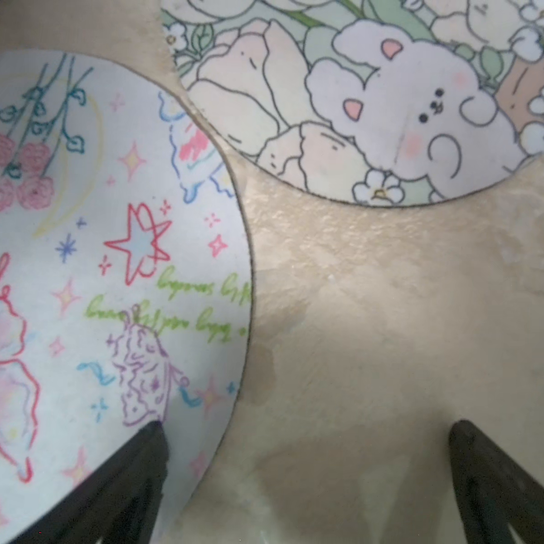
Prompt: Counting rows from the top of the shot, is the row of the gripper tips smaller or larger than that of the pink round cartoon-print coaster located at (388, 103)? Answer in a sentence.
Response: The row number is larger for the gripper tips.

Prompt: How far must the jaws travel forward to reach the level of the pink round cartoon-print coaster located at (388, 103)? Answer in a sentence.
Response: Along the tool axis, the pink round cartoon-print coaster located at (388, 103) sits beyond the tool tip by 6.6 cm.

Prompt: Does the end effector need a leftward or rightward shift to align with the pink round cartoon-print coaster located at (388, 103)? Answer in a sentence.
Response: In the photo, the pink round cartoon-print coaster located at (388, 103) is found to the right of the gripper.

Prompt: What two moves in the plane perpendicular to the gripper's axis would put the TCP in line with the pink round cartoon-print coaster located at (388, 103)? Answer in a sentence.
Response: The sideways and vertical offset from the gripper's axis to the pink round cartoon-print coaster located at (388, 103) is 2.9 cm to the right and 8.9 cm up.

